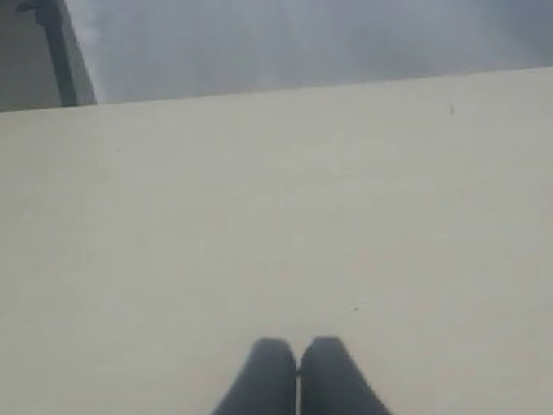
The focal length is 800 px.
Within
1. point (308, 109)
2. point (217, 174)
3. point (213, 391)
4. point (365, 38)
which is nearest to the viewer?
point (213, 391)

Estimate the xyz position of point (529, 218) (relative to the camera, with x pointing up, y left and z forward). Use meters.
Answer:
(-0.007, -0.157, 0.494)

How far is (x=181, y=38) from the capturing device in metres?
0.947

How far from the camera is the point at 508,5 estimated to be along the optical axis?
3.414 feet

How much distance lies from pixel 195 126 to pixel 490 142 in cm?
22.8

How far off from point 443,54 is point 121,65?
433mm

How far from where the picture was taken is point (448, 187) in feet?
1.740

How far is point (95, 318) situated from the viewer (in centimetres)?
43.3

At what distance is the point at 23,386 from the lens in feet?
1.281

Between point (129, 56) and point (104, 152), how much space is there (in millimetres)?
345

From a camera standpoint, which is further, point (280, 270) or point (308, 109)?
point (308, 109)

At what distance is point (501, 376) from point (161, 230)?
0.229m

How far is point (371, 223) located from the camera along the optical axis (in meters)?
0.498

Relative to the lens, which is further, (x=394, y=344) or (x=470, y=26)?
(x=470, y=26)

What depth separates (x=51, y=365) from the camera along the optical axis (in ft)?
1.323

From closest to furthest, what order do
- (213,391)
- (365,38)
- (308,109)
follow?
(213,391) → (308,109) → (365,38)

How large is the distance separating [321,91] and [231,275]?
0.268 metres

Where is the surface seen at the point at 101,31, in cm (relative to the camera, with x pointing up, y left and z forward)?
(19.3, 19.2, 88.8)

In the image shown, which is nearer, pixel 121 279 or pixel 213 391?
pixel 213 391

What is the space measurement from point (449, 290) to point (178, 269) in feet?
0.510

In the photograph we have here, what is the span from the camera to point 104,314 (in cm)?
43.5

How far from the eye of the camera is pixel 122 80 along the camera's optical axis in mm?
929

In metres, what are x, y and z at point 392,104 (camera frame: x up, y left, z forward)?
(0.084, -0.095, 0.650)
